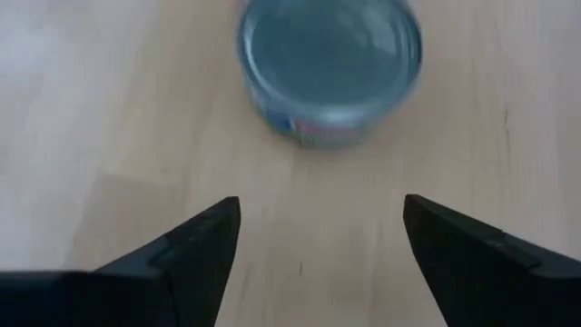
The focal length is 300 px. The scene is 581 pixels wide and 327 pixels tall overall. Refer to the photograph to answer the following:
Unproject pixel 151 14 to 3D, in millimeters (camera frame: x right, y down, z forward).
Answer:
(-82, -88, 173)

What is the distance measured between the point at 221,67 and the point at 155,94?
38mm

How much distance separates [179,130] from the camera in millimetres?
155

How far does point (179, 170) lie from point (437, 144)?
0.447 feet

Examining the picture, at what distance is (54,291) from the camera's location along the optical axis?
3.6cm

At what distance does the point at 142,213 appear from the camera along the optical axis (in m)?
0.143

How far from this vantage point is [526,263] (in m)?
0.059

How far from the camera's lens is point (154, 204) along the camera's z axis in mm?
144

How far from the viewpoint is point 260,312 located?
5.27 inches

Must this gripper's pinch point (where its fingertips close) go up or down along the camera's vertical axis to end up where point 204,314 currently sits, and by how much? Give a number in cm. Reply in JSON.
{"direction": "down", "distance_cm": 2.2}

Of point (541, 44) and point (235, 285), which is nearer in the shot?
point (235, 285)

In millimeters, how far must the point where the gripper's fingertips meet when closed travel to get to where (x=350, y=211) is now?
43

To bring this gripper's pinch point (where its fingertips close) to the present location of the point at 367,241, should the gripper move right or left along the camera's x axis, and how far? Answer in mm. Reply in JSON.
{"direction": "right", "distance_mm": 27}

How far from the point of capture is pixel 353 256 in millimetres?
142

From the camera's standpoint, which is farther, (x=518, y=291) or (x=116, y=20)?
(x=116, y=20)

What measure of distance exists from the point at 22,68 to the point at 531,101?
28.6cm

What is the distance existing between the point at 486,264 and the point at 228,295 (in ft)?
0.352

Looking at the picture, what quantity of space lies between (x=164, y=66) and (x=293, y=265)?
0.418ft

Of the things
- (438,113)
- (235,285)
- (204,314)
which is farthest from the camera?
(438,113)

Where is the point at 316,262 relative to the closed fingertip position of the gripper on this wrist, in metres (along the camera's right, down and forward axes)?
(0.002, 0.028, 0.031)

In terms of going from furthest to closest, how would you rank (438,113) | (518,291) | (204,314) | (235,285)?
(438,113)
(235,285)
(204,314)
(518,291)

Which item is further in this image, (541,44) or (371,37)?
(541,44)

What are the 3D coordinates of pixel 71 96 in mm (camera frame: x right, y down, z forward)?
(-118, -36, 157)

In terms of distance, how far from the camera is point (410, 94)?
16.6 cm

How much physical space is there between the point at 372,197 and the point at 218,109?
93 mm

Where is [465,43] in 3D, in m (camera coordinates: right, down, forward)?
(0.106, -0.073, 0.177)

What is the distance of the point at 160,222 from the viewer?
14.2 cm
